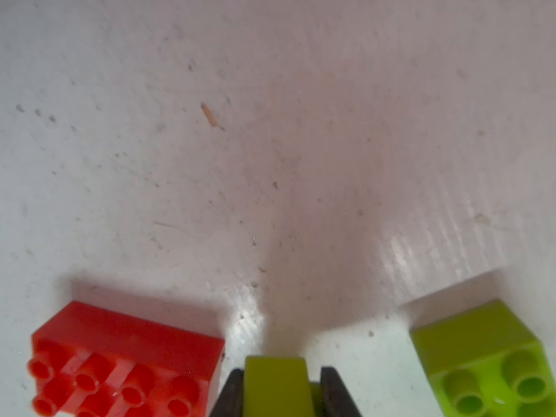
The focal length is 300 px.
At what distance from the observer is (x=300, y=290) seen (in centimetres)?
10.7

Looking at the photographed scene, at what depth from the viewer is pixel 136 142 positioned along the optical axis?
0.321 ft

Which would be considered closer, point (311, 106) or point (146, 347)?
point (311, 106)

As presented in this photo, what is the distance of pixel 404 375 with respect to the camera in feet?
0.369

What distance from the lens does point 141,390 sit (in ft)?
0.326

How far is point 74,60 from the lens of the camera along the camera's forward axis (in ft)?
0.303

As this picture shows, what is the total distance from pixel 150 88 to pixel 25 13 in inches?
1.60

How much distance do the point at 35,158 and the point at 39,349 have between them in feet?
0.203

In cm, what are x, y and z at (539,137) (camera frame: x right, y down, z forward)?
(7.2, -1.8, 8.3)

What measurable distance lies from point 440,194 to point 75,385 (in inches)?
5.23

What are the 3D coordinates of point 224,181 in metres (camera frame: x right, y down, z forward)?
(-0.017, -0.008, 0.099)

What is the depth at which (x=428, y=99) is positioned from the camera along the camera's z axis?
0.276 ft

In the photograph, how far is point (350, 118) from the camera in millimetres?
88

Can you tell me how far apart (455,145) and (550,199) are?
32 millimetres

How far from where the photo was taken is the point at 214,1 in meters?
0.084

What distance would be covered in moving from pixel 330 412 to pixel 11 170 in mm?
125

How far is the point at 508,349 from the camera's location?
3.29 inches

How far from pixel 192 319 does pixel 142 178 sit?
0.176 ft

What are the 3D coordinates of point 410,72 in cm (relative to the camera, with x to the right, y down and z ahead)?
(3.6, -3.5, 8.3)

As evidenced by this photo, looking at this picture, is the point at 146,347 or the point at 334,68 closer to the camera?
the point at 334,68
